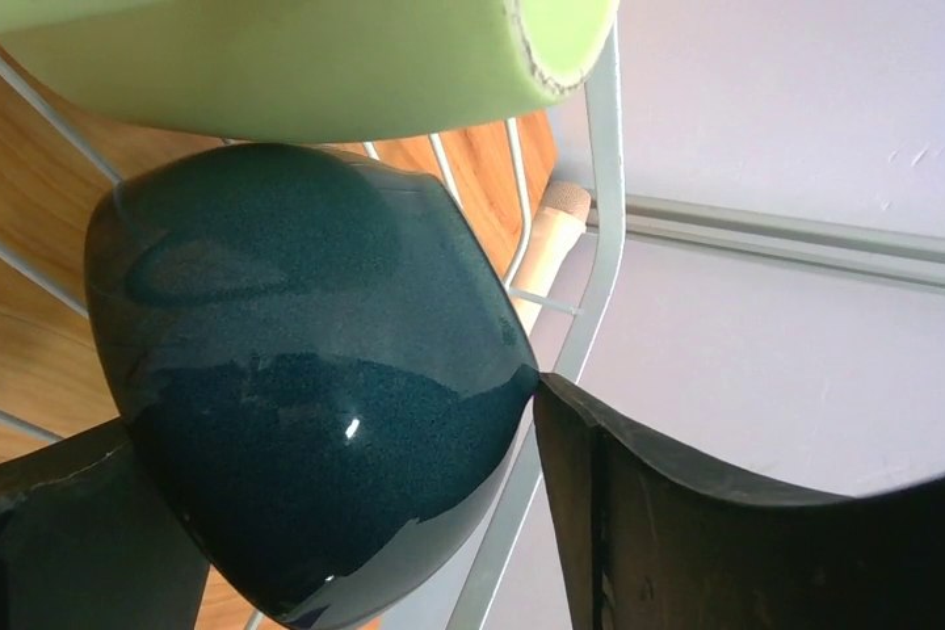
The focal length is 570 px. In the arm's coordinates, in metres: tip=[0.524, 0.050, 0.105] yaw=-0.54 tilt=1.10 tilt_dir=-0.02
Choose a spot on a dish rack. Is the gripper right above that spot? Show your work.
Dish rack: at (483, 557)
Going straight down, the gripper lands at: (176, 313)
Offset right in the image ≈ 0.021 m
Offset up in the image ≈ -0.072 m
Image right, in the arm's axes = (cos(yaw), sin(yaw)) = (cos(-0.54), sin(-0.54)) = (0.858, -0.514)
Image up, in the arm's axes = (-sin(yaw), cos(yaw)) = (0.514, 0.858)
Move = offset right · image right + offset up · image up = 0.021 · (0.858, -0.514) + (-0.072) · (0.514, 0.858) = (-0.019, -0.073) m
New position = tip + move = (0.524, 0.050) + (-0.019, -0.073) = (0.505, -0.023) m
Distance to move = √((-0.019)² + (-0.073)²) = 0.075 m
Lined up (within 0.02 m)? 0.075 ≥ 0.02, so no
